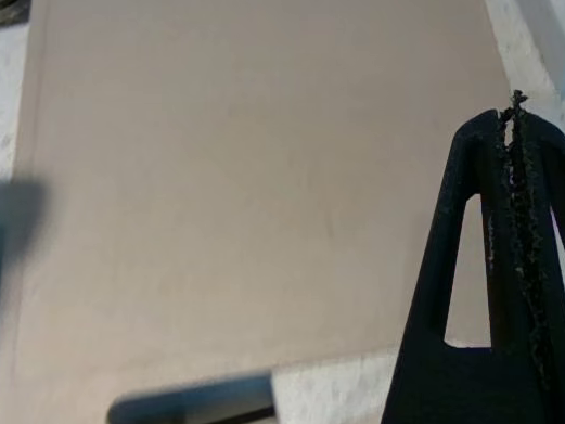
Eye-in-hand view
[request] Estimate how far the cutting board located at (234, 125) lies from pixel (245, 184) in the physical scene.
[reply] Pixel (245, 184) and the cutting board located at (234, 125) are 3.5 cm apart.
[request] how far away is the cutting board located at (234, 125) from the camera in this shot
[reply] Relative to the camera, the cutting board located at (234, 125) sits at a depth of 36.8 cm.
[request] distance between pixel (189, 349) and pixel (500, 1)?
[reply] A string stretched from pixel (189, 349) to pixel (500, 1) would measure 24.5 cm.
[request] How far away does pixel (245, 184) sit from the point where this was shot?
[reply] Pixel (245, 184) is at a depth of 35.2 cm.
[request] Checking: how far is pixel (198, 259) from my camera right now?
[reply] The image puts pixel (198, 259) at a depth of 34.2 cm.
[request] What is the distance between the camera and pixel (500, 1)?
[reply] The camera sees pixel (500, 1) at a depth of 37.5 cm.
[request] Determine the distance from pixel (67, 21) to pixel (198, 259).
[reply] The vector from pixel (67, 21) to pixel (198, 259) has a length of 16.7 cm.
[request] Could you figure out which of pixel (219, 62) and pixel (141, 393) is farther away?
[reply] Of pixel (219, 62) and pixel (141, 393), the camera is farther from pixel (219, 62).
